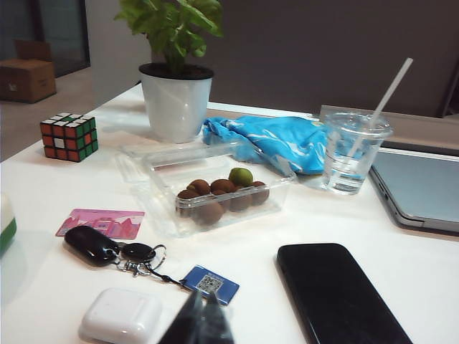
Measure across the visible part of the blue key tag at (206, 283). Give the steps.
True size ≈ 4.9 cm
Opposite edges: (188, 274), (232, 296)
Size in pixels = sqrt((232 - 188)^2 + (296 - 274)^2) = 49 px
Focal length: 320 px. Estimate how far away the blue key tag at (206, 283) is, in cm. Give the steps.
Distance = focal length * true size / size in pixels = 320 * 4.9 / 49 = 32.0 cm
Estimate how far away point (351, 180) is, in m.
0.488
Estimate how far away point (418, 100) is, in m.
0.767
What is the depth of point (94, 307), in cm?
26.0
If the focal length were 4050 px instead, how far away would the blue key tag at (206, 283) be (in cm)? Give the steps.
Distance = focal length * true size / size in pixels = 4050 * 4.9 / 49 = 405.0 cm
